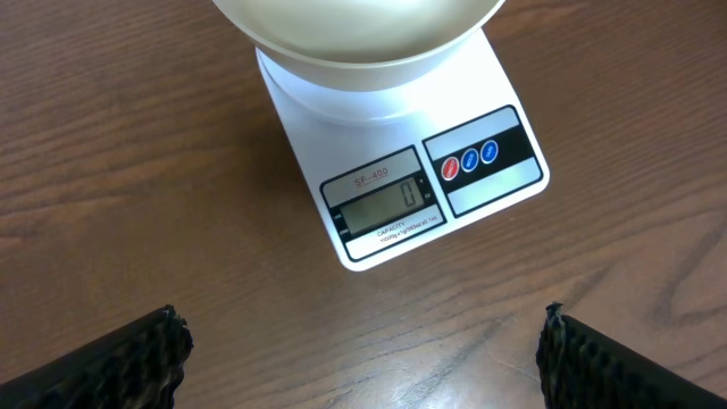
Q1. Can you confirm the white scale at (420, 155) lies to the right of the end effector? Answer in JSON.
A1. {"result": true}

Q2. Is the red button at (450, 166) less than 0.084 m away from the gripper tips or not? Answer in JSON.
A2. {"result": false}

